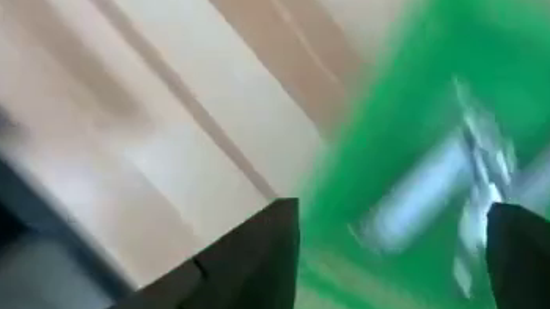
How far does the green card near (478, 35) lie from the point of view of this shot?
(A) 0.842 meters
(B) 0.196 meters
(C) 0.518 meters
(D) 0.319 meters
(B) 0.196 meters

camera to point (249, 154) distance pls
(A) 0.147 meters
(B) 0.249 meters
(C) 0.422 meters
(B) 0.249 meters

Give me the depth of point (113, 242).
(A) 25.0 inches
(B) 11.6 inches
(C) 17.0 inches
(B) 11.6 inches

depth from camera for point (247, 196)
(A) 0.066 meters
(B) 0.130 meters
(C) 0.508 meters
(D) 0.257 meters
(D) 0.257 meters

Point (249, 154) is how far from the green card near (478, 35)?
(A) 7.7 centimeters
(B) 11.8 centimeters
(B) 11.8 centimeters

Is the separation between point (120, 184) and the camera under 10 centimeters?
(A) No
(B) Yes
(A) No

